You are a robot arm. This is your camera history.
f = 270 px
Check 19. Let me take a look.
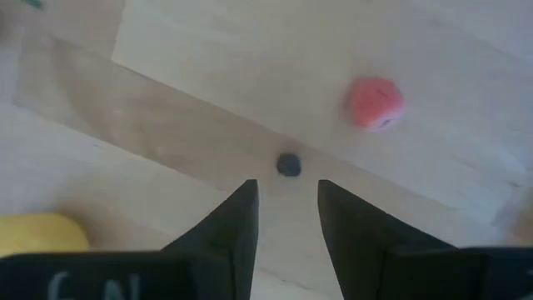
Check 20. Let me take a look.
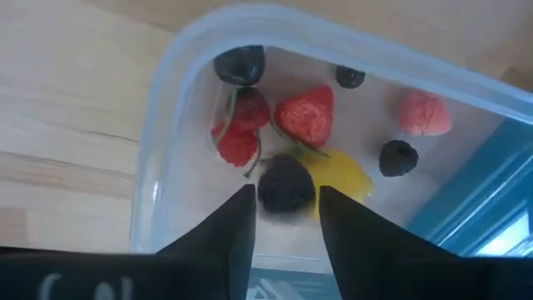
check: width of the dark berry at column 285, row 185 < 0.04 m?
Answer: Yes.
